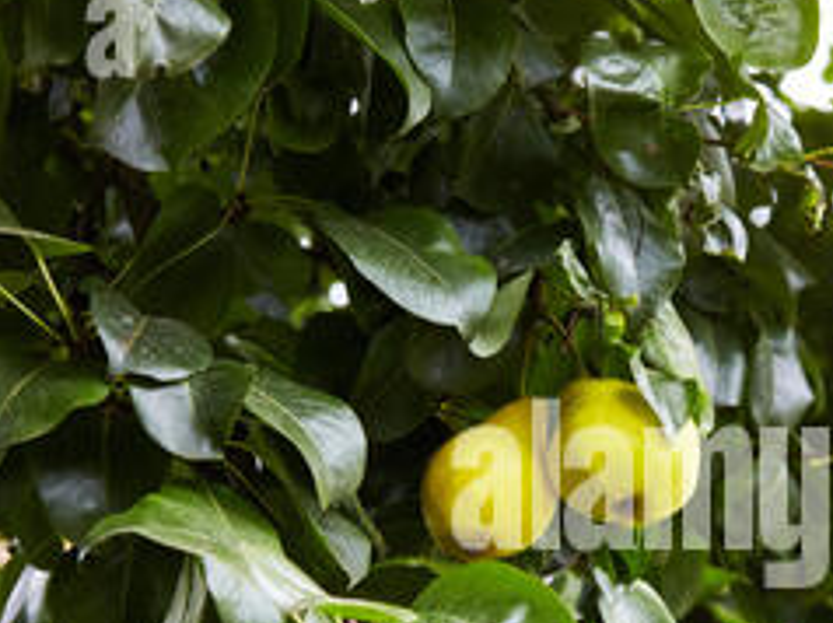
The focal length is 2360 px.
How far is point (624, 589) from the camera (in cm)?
104.4
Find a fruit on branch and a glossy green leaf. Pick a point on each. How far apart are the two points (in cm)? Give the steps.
Fruit on branch: pixel (491, 484), depth ~ 96.4 cm
Glossy green leaf: pixel (222, 554), depth ~ 80.3 cm
Gap across the image ~ 8.6 cm
Depth gap = 96.4 - 80.3 = 16.1 cm
Straight-line distance = sqrt(gap across the image**2 + depth gap**2) = sqrt(8.6**2 + 16.1**2) = 18.3 cm
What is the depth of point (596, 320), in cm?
100.5
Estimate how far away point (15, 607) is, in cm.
103.7
